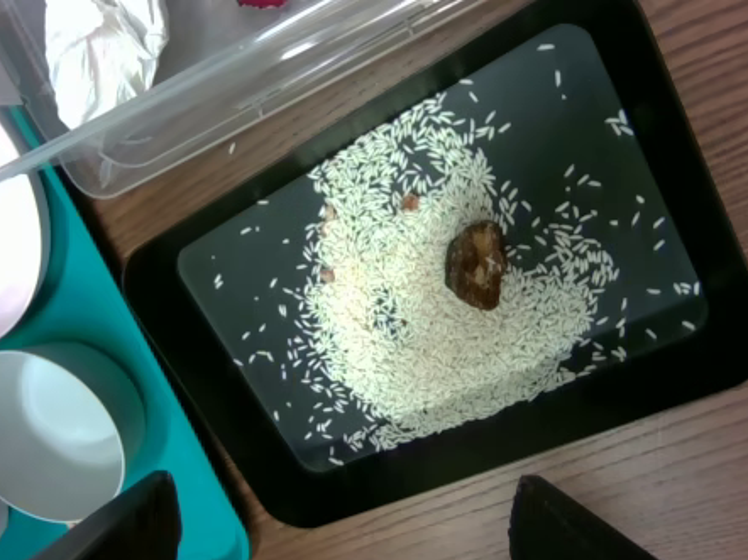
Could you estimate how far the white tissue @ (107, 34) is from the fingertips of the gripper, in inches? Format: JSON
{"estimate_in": 10}
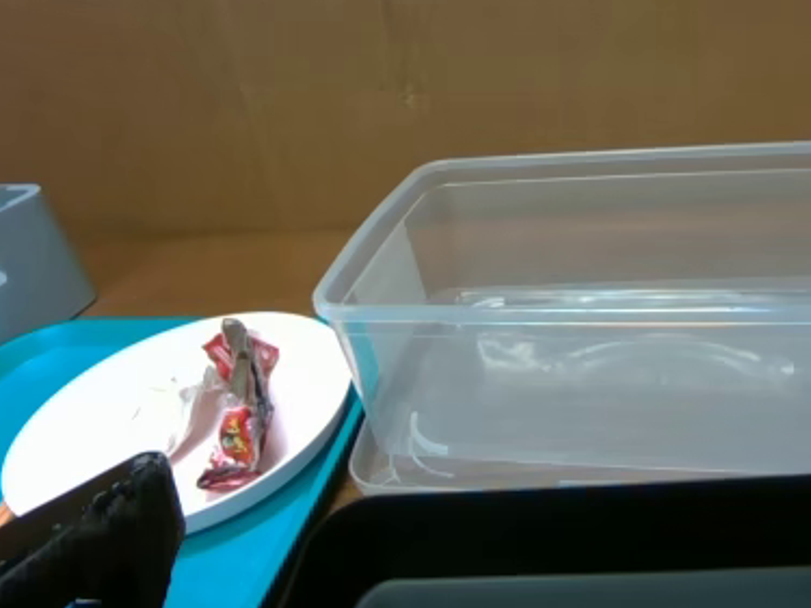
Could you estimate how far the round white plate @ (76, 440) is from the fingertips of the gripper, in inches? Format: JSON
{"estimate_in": 16}
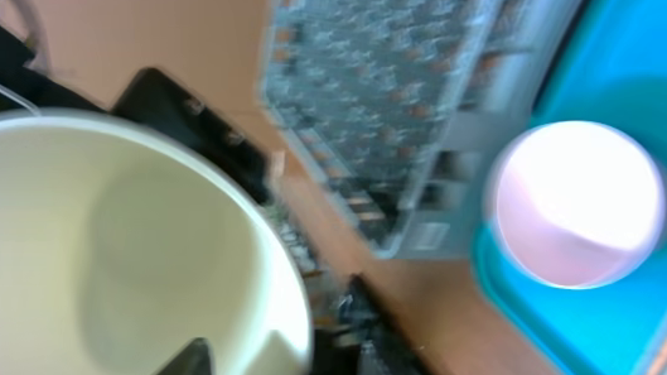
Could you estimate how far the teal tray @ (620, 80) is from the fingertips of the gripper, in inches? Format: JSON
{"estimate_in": 14}
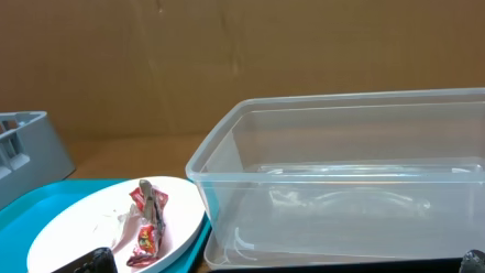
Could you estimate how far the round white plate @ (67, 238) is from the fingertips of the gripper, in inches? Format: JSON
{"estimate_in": 16}
